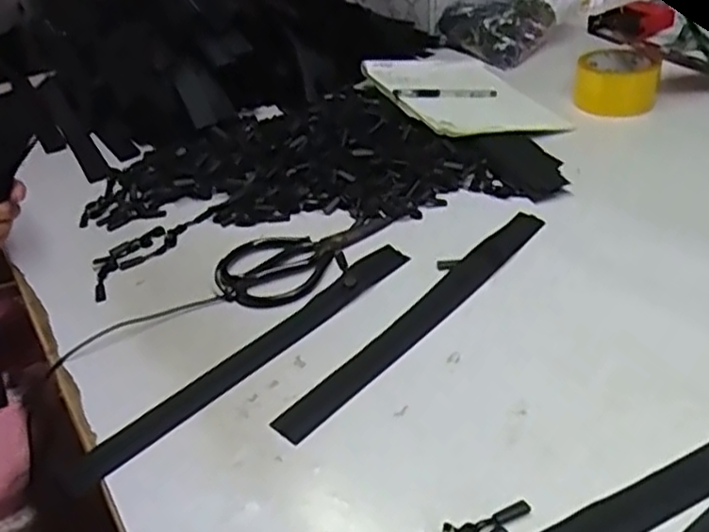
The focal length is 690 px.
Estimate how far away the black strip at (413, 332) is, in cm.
60.4
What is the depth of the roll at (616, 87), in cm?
91.7
